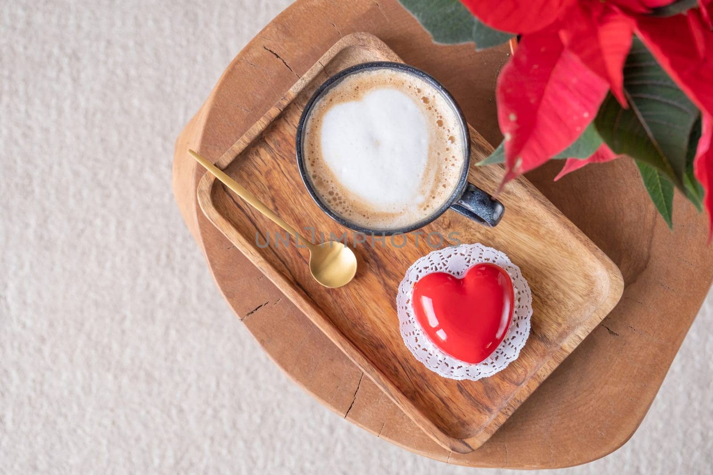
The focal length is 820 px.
depth reading for the gold spoon near (321, 255): 48.5 centimetres
width (the heart shaped red cake near (465, 310)): 5.7 centimetres
true length of the rectangular wooden plate near (383, 269): 23.5 centimetres
the rectangular wooden plate near (383, 269) est. width: 15.2 centimetres
breadth of the spoon bowl near (332, 264): 3.0 centimetres
est. distance the heart shaped red cake near (465, 310) to the rectangular wooden plate near (383, 269): 5.6 centimetres
the white paper doily near (459, 269) depth estimate: 49.0 centimetres
